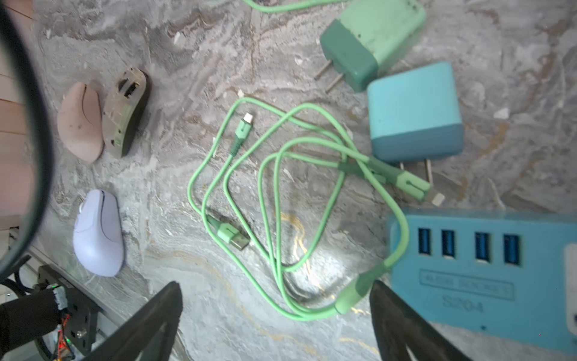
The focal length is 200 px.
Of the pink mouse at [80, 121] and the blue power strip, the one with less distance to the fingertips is the blue power strip.
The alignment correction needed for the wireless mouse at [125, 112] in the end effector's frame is 7.3 inches left and 1.8 inches up.
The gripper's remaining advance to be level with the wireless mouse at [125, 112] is 7.4 inches.
